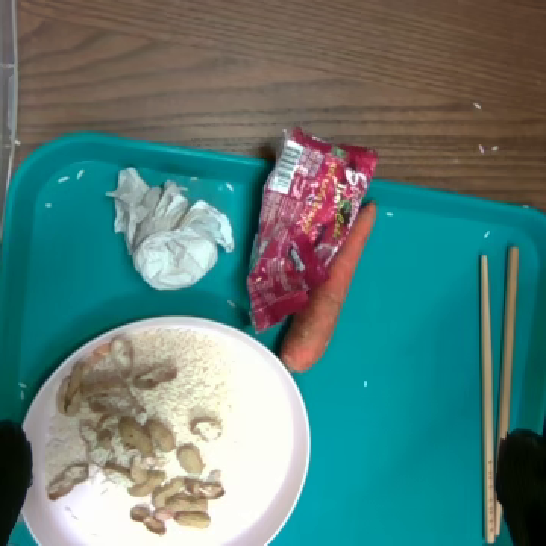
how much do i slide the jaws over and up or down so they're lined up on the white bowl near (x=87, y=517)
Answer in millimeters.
left 115 and down 210
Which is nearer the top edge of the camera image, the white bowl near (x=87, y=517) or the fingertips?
the fingertips
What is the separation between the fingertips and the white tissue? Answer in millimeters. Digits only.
217
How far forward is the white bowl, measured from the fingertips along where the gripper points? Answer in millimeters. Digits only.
145
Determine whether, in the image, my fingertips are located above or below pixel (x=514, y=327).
below
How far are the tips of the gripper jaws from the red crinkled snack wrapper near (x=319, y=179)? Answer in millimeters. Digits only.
244
